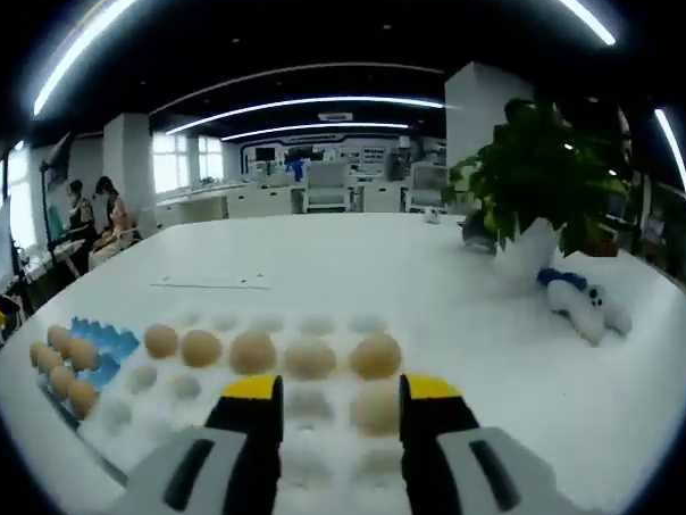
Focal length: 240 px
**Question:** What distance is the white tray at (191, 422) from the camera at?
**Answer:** Close to 11.2 cm.

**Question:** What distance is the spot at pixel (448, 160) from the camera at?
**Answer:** Close to 311.6 cm.

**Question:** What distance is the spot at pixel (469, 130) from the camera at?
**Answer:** Close to 243.0 cm.

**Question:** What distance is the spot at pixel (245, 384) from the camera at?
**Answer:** Close to 8.2 cm.

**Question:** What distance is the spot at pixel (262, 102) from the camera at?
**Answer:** Close to 391.5 cm.

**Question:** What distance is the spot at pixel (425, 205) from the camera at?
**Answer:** Close to 239.2 cm.

